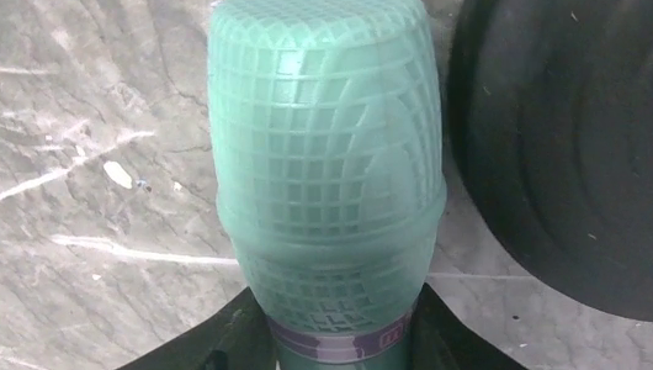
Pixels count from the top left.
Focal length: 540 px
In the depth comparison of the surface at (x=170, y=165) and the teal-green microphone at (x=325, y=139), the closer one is the teal-green microphone at (x=325, y=139).
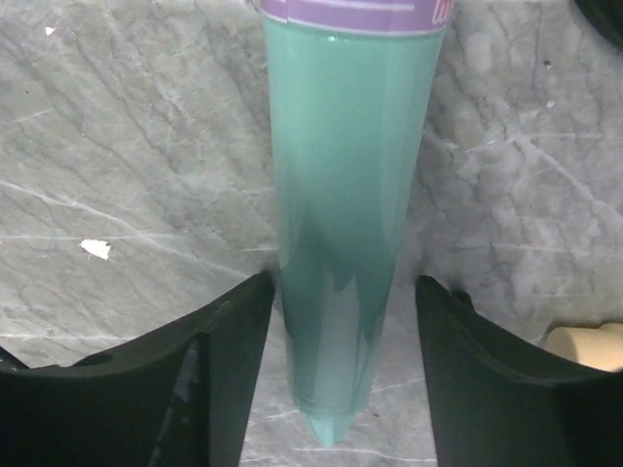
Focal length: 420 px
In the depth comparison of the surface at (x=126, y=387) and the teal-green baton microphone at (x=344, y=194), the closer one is the surface at (x=126, y=387).
